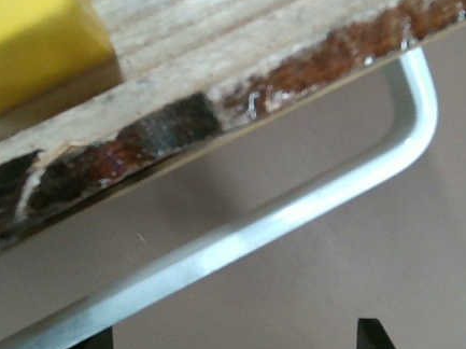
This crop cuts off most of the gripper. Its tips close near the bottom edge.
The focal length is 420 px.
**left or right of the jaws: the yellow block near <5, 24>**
Left.

